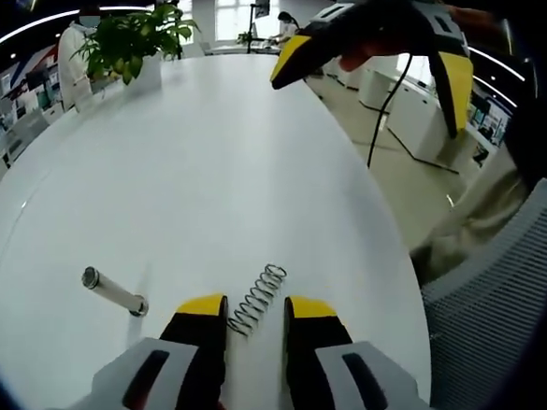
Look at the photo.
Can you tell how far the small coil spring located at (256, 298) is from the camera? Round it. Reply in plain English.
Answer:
The small coil spring located at (256, 298) has a depth from the camera of 0.12 meters.
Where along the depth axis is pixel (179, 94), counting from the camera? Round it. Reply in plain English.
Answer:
The distance between the lens and pixel (179, 94) is 0.41 meters.
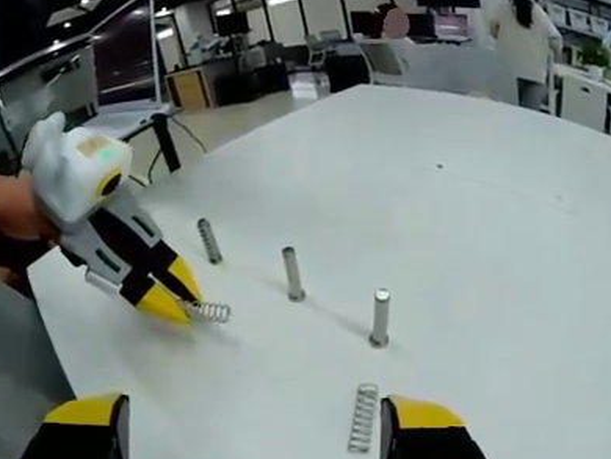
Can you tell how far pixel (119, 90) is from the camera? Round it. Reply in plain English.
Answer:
Pixel (119, 90) has a depth from the camera of 0.61 meters.
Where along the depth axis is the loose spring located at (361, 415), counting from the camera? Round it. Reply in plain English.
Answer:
The distance between the lens and the loose spring located at (361, 415) is 0.21 meters.
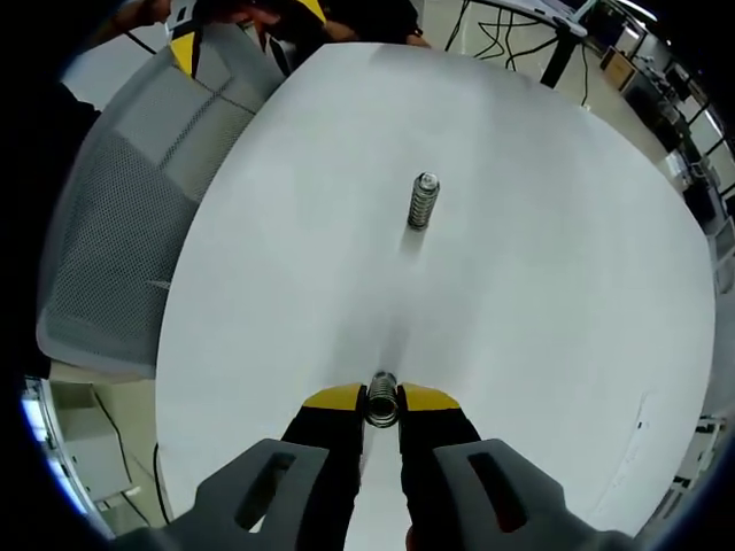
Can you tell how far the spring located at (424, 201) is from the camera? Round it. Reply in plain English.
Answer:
The spring located at (424, 201) has a depth from the camera of 0.14 meters.
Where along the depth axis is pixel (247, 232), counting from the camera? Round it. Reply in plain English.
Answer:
The distance between the lens and pixel (247, 232) is 0.19 meters.
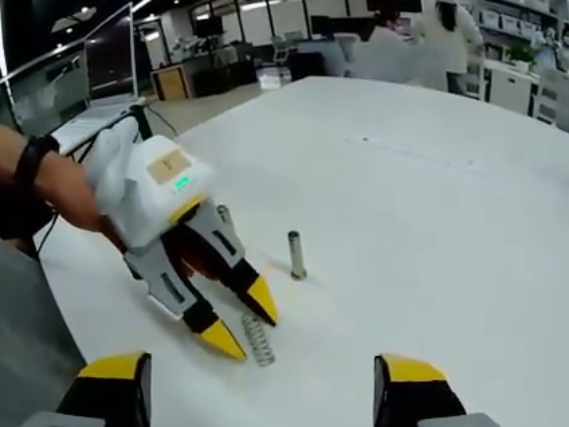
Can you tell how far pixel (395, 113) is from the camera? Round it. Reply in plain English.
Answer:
Pixel (395, 113) has a depth from the camera of 0.68 meters.
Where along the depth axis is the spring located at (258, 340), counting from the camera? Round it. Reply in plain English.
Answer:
The distance between the lens and the spring located at (258, 340) is 0.24 meters.
